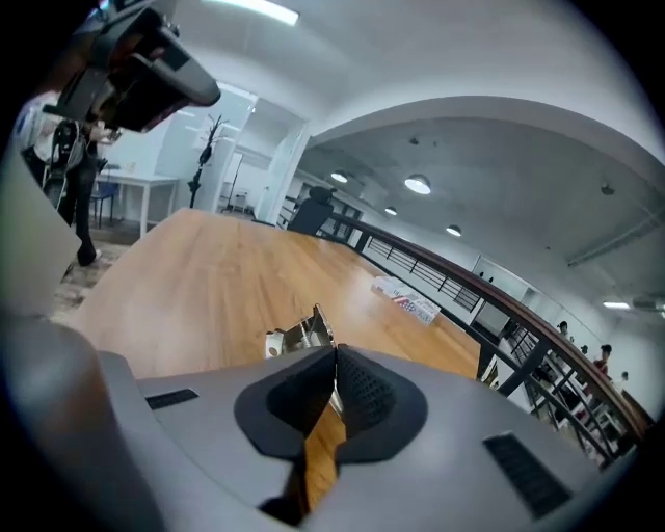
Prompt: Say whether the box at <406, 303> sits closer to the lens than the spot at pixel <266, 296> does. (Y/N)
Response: N

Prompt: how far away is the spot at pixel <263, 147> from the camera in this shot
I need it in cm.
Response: 440.9 cm

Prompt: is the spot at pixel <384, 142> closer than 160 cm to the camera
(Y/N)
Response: N

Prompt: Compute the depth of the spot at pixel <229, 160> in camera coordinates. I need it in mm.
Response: 2057 mm

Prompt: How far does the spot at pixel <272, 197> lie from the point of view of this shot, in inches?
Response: 116.6 in

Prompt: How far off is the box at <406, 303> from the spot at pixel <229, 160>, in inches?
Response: 126.6 in

